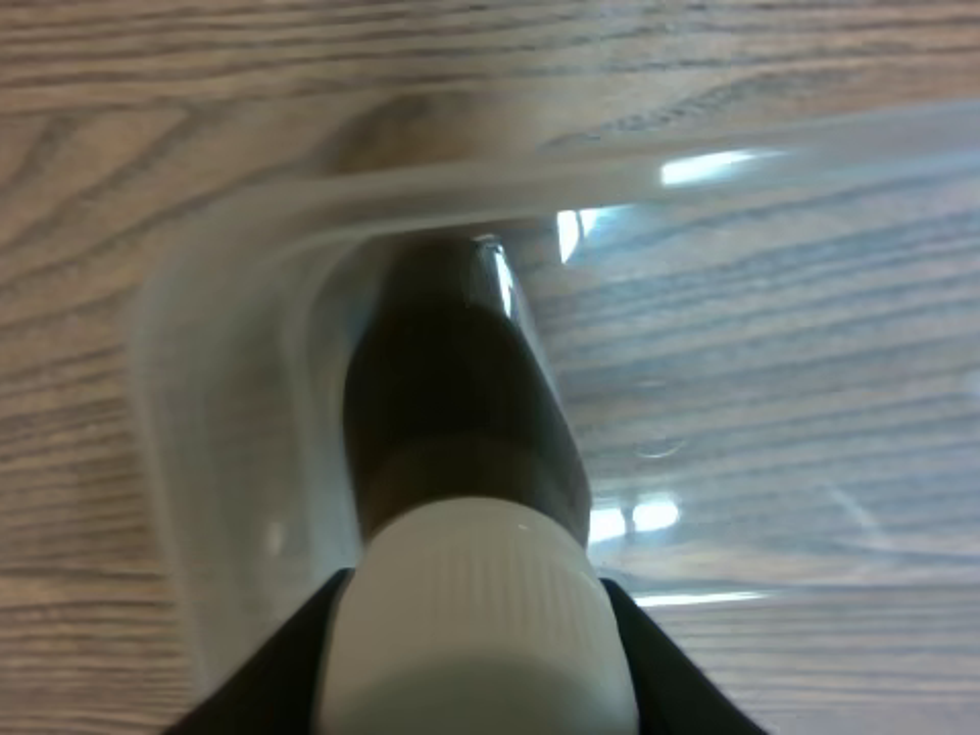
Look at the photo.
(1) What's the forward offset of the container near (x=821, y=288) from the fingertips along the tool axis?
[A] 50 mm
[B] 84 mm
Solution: B
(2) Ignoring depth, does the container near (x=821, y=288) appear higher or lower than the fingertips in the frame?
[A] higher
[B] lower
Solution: A
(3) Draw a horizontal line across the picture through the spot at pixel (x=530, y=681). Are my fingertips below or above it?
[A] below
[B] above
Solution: B
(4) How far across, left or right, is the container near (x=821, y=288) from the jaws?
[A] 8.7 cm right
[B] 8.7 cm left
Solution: A
